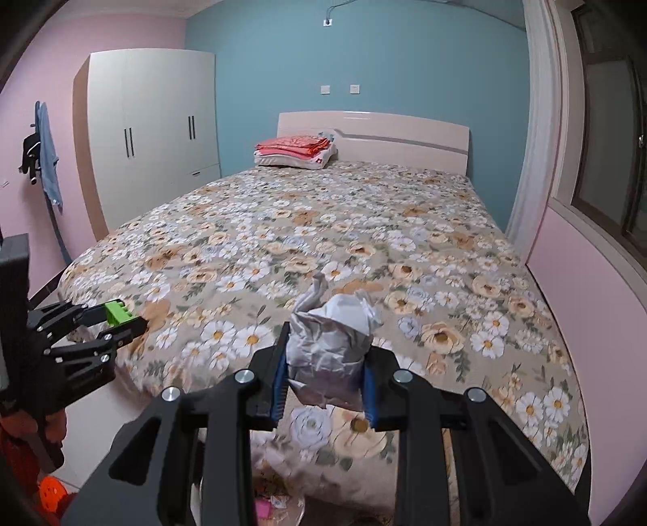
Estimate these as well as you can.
Q1. Pixel (377,382) vs pixel (272,158), which is nearer the lens?
A1. Looks like pixel (377,382).

Q2. The crumpled white paper ball is how far from the camera in feet? If something is missing from the image, reply "n/a".
A2. About 0.3 feet from the camera.

Q3. From the camera, how far is pixel (510,160) in feet?
A3. Pixel (510,160) sits about 5.1 feet away.

